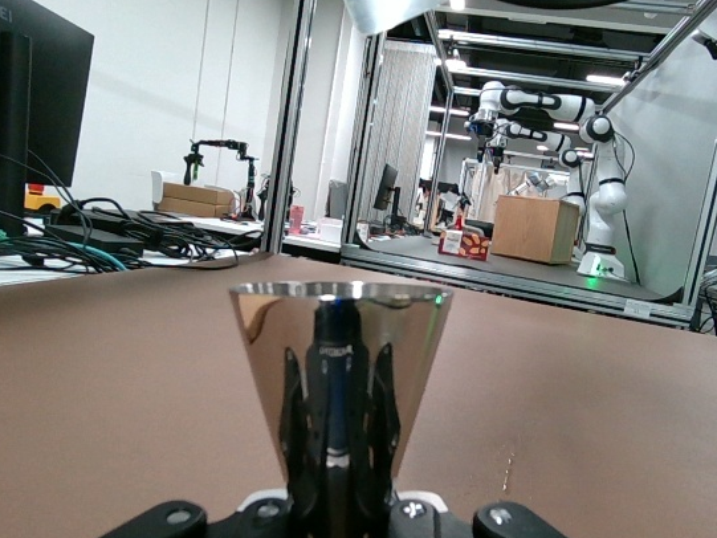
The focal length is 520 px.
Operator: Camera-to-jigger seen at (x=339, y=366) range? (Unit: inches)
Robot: About 3.8 inches.
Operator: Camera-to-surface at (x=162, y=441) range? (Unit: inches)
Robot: About 12.1 inches.
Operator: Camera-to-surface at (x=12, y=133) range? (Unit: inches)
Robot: About 32.6 inches.
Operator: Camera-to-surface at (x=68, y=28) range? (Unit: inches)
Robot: About 39.8 inches.
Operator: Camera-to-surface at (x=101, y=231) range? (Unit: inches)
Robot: About 41.0 inches.
